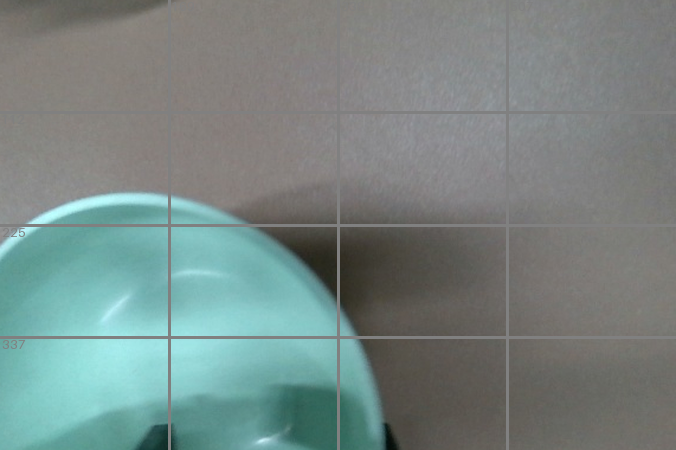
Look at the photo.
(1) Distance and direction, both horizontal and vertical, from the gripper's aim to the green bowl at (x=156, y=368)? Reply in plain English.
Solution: 4.6 cm to the left and 2.0 cm up to line up with the green bowl at (x=156, y=368).
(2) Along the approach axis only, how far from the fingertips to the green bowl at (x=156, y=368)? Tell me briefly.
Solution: 2.1 cm more.
